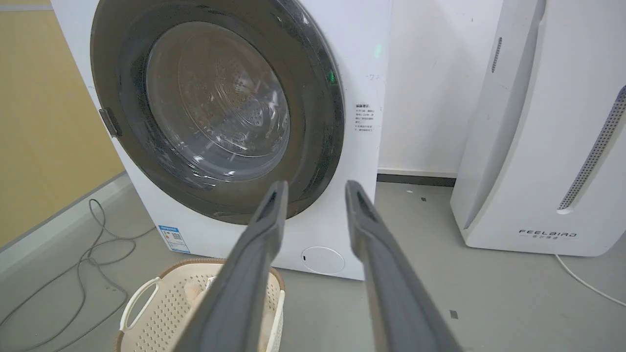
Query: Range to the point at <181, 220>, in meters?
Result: 0.65m, roughly.
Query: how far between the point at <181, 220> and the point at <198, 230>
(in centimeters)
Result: Somewhere around 5cm.
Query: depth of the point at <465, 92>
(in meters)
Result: Depth: 0.79m.
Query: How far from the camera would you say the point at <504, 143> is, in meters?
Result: Approximately 0.56m.
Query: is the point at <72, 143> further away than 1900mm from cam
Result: No.
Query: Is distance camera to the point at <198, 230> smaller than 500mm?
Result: No.
